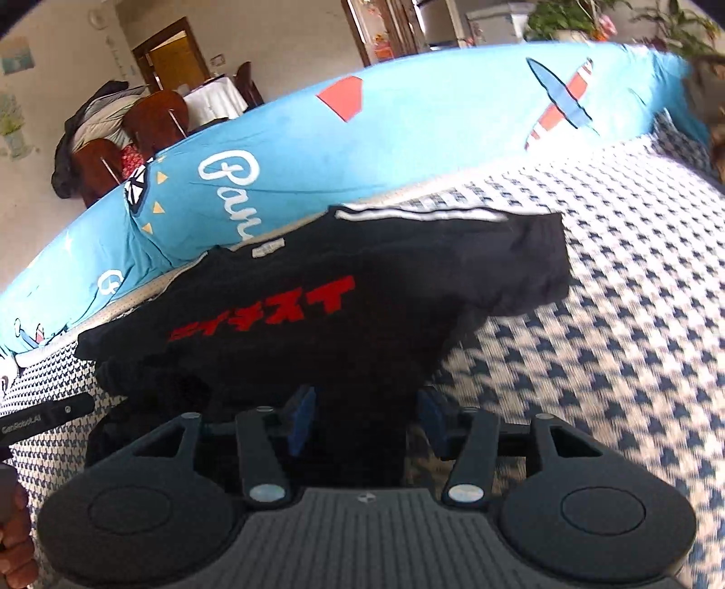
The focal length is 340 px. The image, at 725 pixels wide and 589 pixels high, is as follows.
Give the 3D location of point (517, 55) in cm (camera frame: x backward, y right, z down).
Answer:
(-32.9, 21.2, -36.2)

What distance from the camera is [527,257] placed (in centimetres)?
23.8

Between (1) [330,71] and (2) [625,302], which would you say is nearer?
(2) [625,302]

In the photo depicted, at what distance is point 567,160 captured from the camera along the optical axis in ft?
1.183

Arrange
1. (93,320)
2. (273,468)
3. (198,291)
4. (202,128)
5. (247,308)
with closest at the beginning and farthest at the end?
(273,468) → (247,308) → (198,291) → (93,320) → (202,128)

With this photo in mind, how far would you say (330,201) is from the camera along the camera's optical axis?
1.377 feet

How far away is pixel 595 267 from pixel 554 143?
0.844 feet

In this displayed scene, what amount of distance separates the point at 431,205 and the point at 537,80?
26.0 centimetres

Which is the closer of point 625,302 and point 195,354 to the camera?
point 625,302

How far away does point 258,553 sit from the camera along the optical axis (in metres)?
0.041

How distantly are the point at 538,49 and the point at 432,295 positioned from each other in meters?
0.421

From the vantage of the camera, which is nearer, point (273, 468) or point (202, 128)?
point (273, 468)

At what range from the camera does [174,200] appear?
40.8 centimetres

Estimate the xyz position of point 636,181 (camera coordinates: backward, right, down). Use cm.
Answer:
(-28.8, 33.1, -16.3)

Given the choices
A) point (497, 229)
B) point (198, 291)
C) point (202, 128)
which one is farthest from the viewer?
point (202, 128)

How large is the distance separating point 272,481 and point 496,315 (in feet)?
0.705

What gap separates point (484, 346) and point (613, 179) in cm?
29.8

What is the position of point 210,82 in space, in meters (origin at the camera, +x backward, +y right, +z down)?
(-1.452, -0.892, -1.341)

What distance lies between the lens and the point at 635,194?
275 mm

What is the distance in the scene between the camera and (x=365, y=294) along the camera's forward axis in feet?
0.942

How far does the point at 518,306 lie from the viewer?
0.755 ft

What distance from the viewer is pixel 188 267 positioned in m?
0.439
